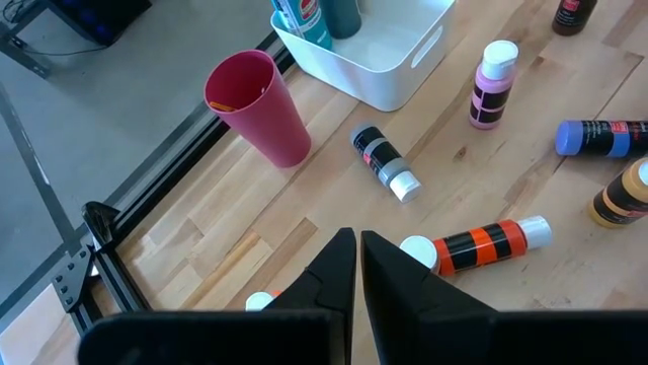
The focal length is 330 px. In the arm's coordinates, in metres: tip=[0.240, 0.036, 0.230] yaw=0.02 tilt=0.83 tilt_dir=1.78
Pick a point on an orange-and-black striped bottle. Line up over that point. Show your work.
Orange-and-black striped bottle: at (484, 244)
Spot straight below the gripper: (387, 313)
Error right in the picture ≈ 0.090 m
Error up in the picture ≈ 0.049 m
Picture right, in the arm's axes = (cos(yaw), sin(yaw)) = (cos(0.02), sin(0.02)) = (1.000, 0.020)
Picture up, in the arm's axes = (-sin(yaw), cos(yaw)) = (-0.020, 1.000)
Move = error right × picture right + error up × picture up = 0.090 × (1.000, 0.020) + 0.049 × (-0.020, 1.000) = (0.089, 0.051) m
Goal = tip + move = (0.240, 0.036) + (0.089, 0.051) = (0.329, 0.087) m
Length of the move = √(0.089² + 0.051²) = 0.103 m
Already lined up (within 0.02 m)? 0.103 ≥ 0.02, so no
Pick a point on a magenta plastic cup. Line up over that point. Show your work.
Magenta plastic cup: at (259, 106)
Spot straight below the gripper: (387, 313)
Error right in the picture ≈ -0.098 m
Error up in the picture ≈ 0.170 m
Picture right, in the arm's axes = (cos(yaw), sin(yaw)) = (cos(0.02), sin(0.02)) = (1.000, 0.020)
Picture up, in the arm's axes = (-sin(yaw), cos(yaw)) = (-0.020, 1.000)
Move = error right × picture right + error up × picture up = -0.098 × (1.000, 0.020) + 0.170 × (-0.020, 1.000) = (-0.101, 0.168) m
Goal = tip + move = (0.240, 0.036) + (-0.101, 0.168) = (0.139, 0.204) m
Length of the move = √((-0.101)² + 0.168²) = 0.196 m
Already lined up (within 0.02 m)? 0.196 ≥ 0.02, so no
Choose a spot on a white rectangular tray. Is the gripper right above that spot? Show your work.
White rectangular tray: at (377, 53)
Spot straight below the gripper: (387, 313)
Error right in the picture ≈ 0.015 m (measured in the arm's xy plane; from this camera angle, the point appears left of the landing spot)
Error up in the picture ≈ 0.329 m
Picture right, in the arm's axes = (cos(yaw), sin(yaw)) = (cos(0.02), sin(0.02)) = (1.000, 0.020)
Picture up, in the arm's axes = (-sin(yaw), cos(yaw)) = (-0.020, 1.000)
Move = error right × picture right + error up × picture up = 0.015 × (1.000, 0.020) + 0.329 × (-0.020, 1.000) = (0.008, 0.329) m
Goal = tip + move = (0.240, 0.036) + (0.008, 0.329) = (0.248, 0.365) m
Length of the move = √(0.008² + 0.329²) = 0.329 m
Lined up (within 0.02 m)? 0.329 ≥ 0.02, so no
